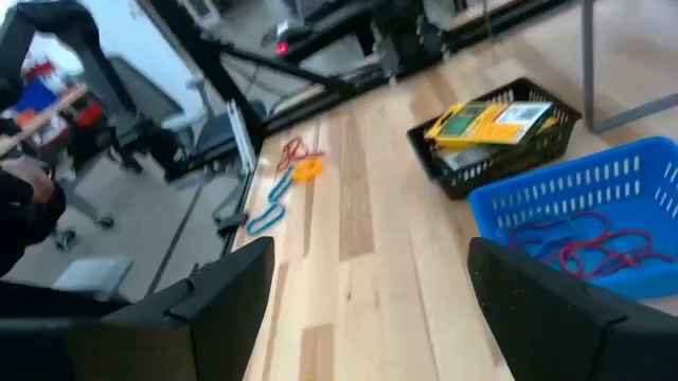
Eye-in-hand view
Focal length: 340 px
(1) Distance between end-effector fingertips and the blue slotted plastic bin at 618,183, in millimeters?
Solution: about 294 mm
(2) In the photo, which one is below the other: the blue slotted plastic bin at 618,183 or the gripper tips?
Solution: the gripper tips
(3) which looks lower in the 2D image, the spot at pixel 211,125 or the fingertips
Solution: the fingertips
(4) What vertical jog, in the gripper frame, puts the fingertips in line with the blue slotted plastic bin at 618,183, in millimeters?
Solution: 40 mm down
